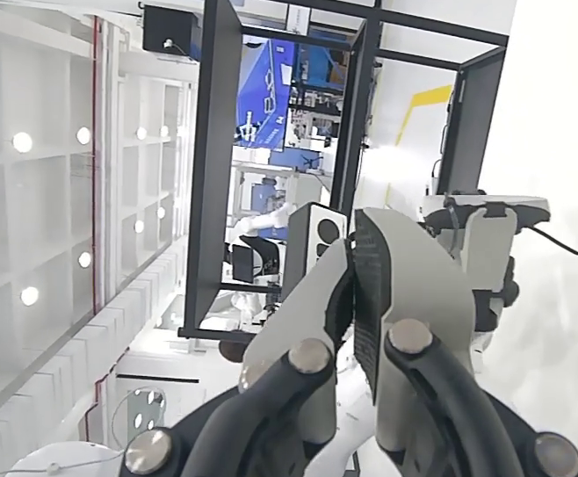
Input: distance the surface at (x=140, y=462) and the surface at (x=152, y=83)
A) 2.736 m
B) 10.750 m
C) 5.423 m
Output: C
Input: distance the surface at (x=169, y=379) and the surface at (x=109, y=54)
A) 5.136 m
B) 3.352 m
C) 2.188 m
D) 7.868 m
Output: B
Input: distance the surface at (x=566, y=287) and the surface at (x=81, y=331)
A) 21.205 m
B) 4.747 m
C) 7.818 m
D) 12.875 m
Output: B
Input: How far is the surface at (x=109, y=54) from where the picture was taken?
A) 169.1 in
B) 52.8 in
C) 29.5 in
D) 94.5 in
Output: A
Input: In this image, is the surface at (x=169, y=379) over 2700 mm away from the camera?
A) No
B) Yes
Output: B
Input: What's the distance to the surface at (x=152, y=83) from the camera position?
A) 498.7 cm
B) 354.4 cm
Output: A
